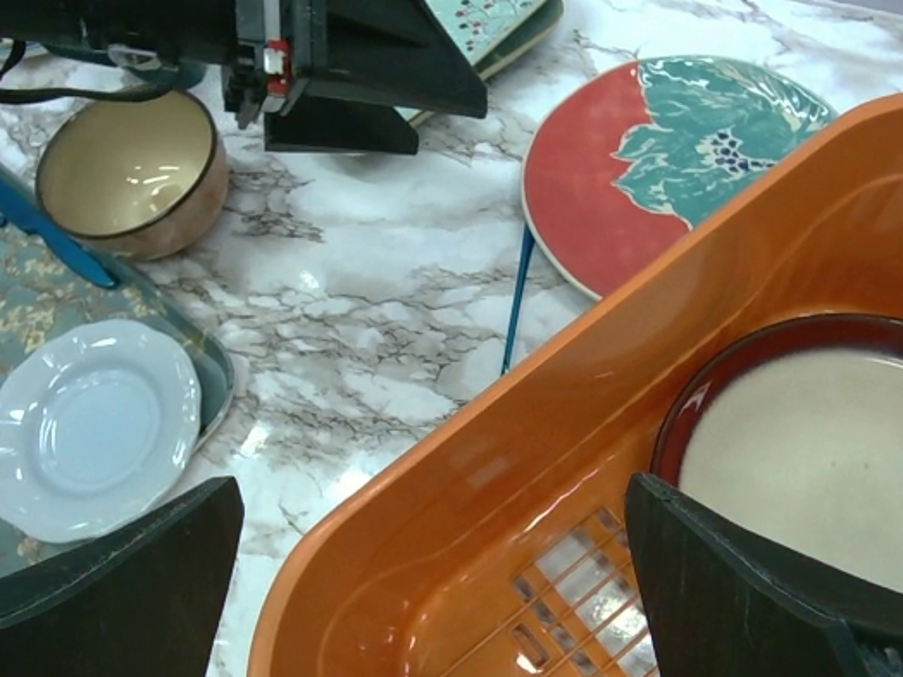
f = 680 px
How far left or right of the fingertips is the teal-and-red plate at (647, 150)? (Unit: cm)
right: 14.0 centimeters
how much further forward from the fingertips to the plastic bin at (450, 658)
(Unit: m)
0.043 meters
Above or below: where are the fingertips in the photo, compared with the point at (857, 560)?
above
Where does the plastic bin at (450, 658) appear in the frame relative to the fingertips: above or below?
below
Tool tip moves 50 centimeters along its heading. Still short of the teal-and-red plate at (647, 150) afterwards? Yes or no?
no
